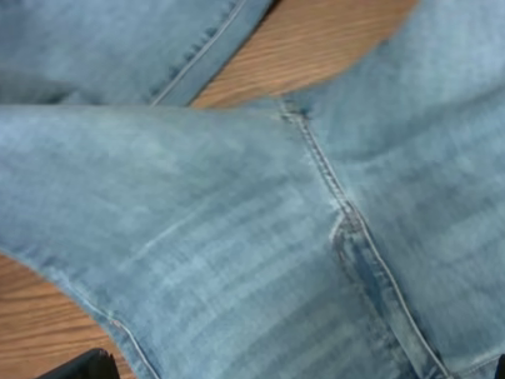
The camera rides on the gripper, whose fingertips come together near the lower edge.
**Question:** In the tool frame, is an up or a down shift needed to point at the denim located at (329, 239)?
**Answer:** Go down.

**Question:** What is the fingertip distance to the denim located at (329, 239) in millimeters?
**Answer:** Estimated at 231 mm.

